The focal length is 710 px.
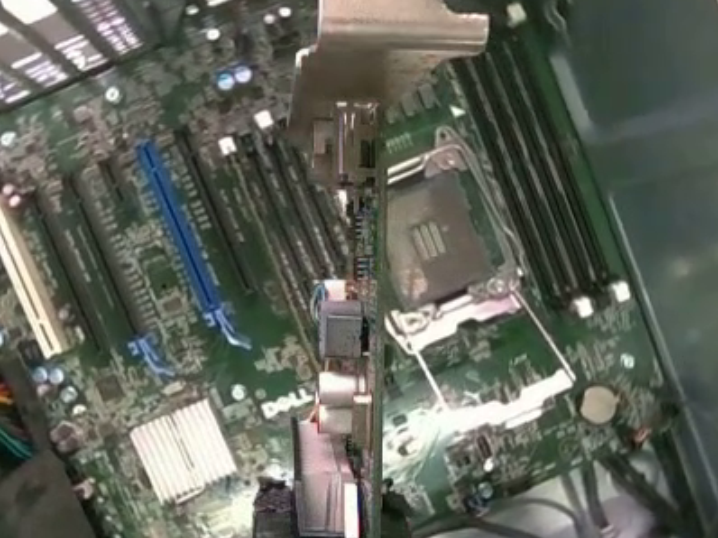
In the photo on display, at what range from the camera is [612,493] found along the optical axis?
406mm

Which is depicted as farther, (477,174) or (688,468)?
(688,468)

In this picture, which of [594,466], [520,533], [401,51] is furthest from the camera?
[594,466]

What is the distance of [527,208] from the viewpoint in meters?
0.376

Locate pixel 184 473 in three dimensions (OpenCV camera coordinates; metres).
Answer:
(-0.090, 0.106, 0.356)

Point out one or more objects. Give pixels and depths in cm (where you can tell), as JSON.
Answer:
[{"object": "green motherboard", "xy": [170, 284], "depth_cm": 35.9}, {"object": "silver metal end bracket", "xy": [397, 6], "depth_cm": 10.4}, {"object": "gpu", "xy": [345, 374]}]

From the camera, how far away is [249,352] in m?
0.364

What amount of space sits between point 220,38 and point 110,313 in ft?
0.492

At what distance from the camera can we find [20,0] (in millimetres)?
249

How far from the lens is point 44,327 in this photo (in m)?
0.340

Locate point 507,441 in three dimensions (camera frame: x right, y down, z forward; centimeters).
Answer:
(7.8, 9.1, 37.9)

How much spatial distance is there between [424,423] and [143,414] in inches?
5.79

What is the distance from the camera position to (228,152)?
34.1 centimetres

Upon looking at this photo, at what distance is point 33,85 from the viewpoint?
330 mm

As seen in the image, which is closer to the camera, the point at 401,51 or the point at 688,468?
the point at 401,51

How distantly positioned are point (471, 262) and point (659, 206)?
0.090 meters

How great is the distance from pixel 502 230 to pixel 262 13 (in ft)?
0.537

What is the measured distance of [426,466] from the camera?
0.377 m
